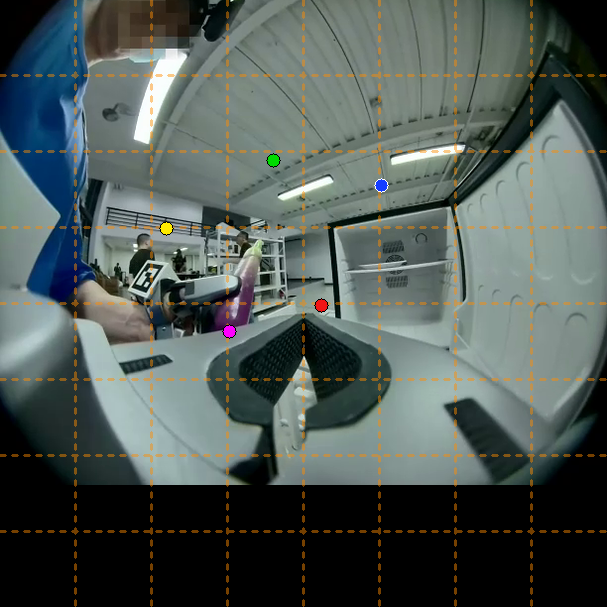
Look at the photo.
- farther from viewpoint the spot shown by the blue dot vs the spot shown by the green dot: The spot shown by the blue dot.
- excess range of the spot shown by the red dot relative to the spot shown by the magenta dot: 3.82m.
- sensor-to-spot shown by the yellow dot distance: 3.29m.
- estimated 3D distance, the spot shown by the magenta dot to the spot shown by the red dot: 4.21m.
